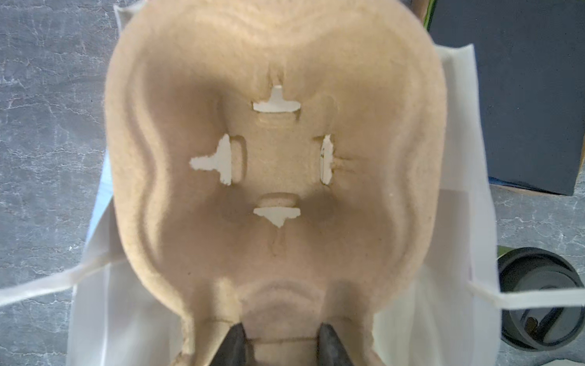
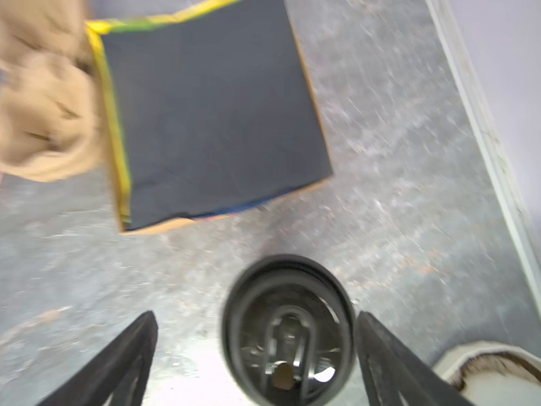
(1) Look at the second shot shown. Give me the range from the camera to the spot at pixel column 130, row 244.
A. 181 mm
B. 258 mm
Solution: B. 258 mm
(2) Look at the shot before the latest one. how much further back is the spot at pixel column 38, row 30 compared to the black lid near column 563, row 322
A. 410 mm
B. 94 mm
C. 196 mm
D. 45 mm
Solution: B. 94 mm
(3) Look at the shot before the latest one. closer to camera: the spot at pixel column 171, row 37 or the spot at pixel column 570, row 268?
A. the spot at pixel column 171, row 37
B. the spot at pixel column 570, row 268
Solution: A. the spot at pixel column 171, row 37
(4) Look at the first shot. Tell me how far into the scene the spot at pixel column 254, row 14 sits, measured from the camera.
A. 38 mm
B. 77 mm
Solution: B. 77 mm
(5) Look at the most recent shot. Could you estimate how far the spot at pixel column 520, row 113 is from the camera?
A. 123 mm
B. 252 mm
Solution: B. 252 mm
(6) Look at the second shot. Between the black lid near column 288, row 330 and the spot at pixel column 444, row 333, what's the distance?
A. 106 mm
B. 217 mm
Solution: B. 217 mm
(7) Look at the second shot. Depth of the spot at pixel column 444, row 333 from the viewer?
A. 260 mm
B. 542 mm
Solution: A. 260 mm
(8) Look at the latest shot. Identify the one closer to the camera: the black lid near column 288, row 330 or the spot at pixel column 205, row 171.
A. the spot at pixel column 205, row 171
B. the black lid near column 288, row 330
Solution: B. the black lid near column 288, row 330
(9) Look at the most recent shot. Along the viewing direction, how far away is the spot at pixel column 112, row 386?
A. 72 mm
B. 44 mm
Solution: A. 72 mm
